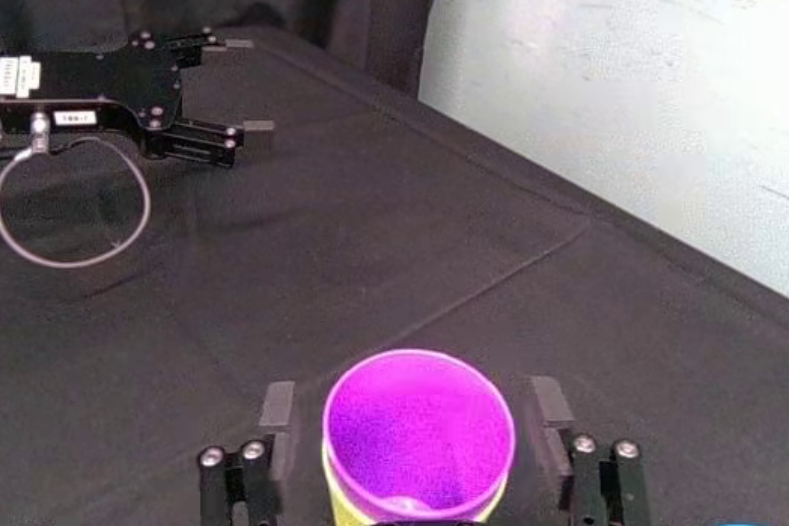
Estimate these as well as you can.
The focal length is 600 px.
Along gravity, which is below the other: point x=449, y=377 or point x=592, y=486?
Point x=449, y=377.
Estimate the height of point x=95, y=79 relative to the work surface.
12.6 cm.
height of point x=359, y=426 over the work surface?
7.0 cm.
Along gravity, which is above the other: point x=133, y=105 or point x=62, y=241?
Point x=133, y=105.
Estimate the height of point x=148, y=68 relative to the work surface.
12.8 cm.
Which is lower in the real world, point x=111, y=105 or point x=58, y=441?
Point x=58, y=441.
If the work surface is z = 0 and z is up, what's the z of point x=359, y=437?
6.5 cm.
